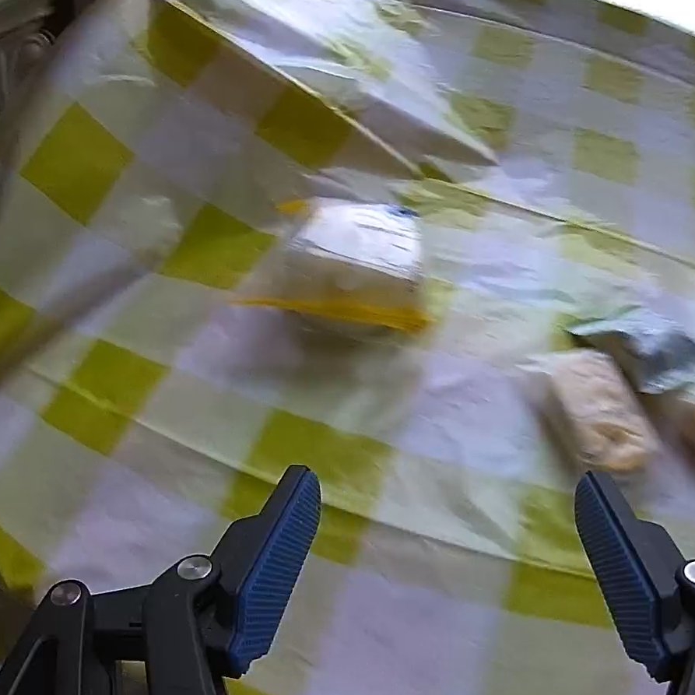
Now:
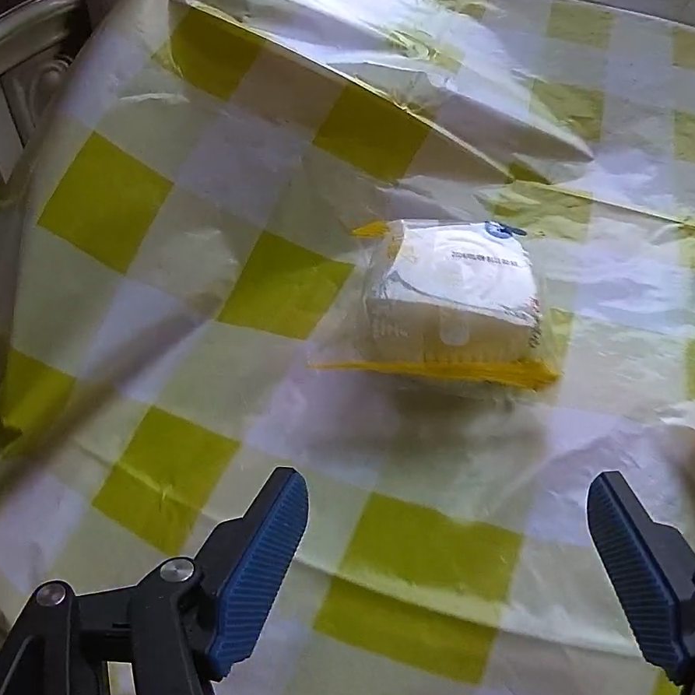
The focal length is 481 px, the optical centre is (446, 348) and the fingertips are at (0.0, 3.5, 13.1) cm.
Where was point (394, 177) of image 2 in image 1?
[318, 166]
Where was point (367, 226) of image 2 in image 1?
[290, 202]
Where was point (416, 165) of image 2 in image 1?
[339, 158]
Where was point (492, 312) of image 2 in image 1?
[380, 268]
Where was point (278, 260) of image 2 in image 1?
[214, 227]
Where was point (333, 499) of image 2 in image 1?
[243, 412]
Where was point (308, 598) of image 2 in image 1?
[216, 489]
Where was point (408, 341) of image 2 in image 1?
[311, 284]
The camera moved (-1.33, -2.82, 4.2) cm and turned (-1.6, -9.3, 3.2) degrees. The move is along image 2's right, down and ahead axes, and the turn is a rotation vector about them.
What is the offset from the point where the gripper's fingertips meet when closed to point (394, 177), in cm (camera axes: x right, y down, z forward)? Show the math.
Same point in image 1: (318, 166)
Lens distortion: too large to triangulate
Depth by eye: about 26.2 cm
Right of the camera: about -3.0 cm
Down from the camera: about -9.8 cm
Offset = (right, down, depth) - fingertips = (-3.0, -9.8, 26.2) - (0.0, 3.5, 13.1) = (-3.0, -13.3, 13.1) cm
Between the fingers? no
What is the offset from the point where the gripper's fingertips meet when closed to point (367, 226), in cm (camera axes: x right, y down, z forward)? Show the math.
Same point in image 1: (290, 202)
Lens distortion: too large to triangulate
Depth by eye: about 25.0 cm
Right of the camera: about -4.2 cm
Down from the camera: about -6.6 cm
Offset = (right, down, depth) - fingertips = (-4.2, -6.6, 25.0) - (0.0, 3.5, 13.1) = (-4.2, -10.1, 11.9) cm
Between the fingers? no
